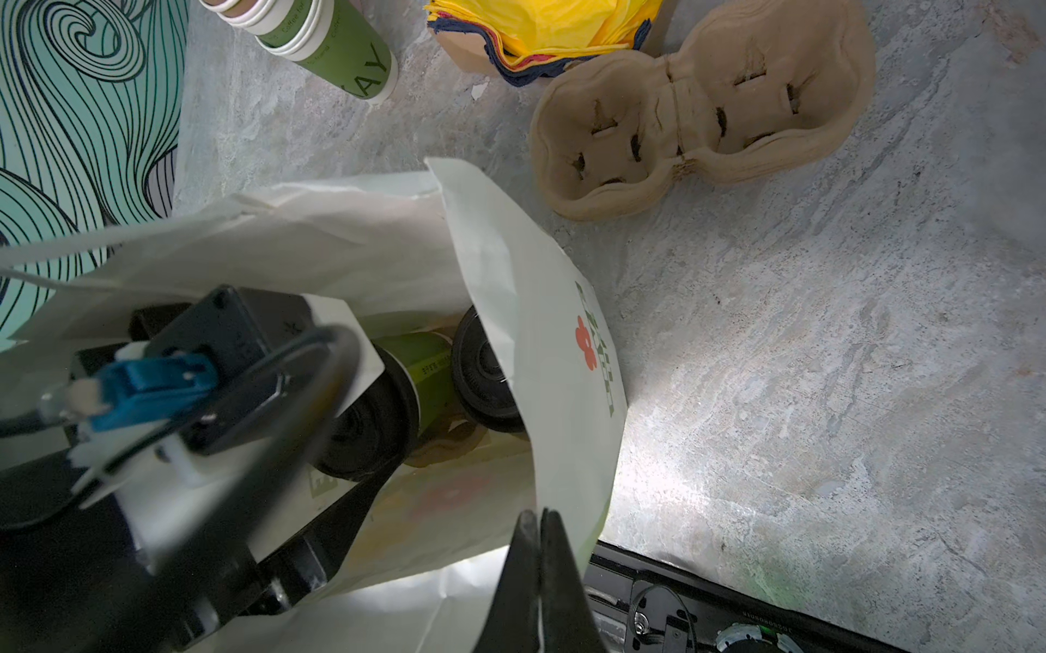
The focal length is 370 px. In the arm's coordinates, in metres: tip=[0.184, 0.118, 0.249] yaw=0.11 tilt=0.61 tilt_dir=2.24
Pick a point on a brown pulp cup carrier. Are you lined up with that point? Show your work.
Brown pulp cup carrier: pixel (735, 110)
Spot straight below the gripper: (632, 397)
Gap right in the image ~ 0.081 m
Gap up in the image ~ 0.211 m
Image right, in the arm's axes = (cos(yaw), sin(yaw)) = (cos(0.11), sin(0.11)) = (0.994, 0.110)
Image up, in the arm's axes = (-sin(yaw), cos(yaw)) = (-0.110, 0.994)
Move = gap right * image right + gap up * image up = 0.081 * (0.994, 0.110) + 0.211 * (-0.110, 0.994) = (0.057, 0.219) m
New position = tip + move = (0.184, 0.118) + (0.057, 0.219) = (0.241, 0.337) m
Length of the move = sqrt(0.057**2 + 0.219**2) = 0.226 m
Lined up (within 0.02 m)? 0.226 >= 0.02, so no
